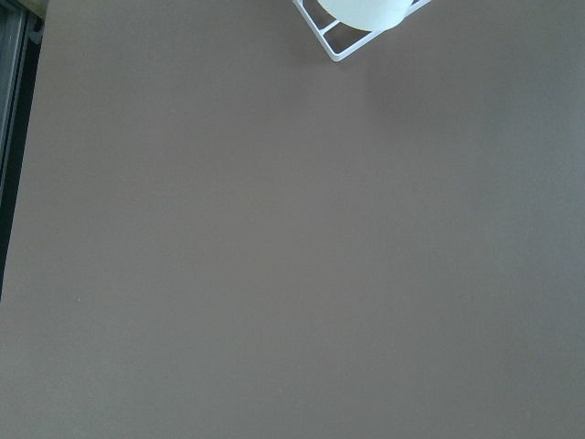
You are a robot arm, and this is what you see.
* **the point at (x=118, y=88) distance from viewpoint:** 385 millimeters.
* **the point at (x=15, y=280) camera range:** 391 millimeters.
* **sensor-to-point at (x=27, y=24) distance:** 418 millimeters.
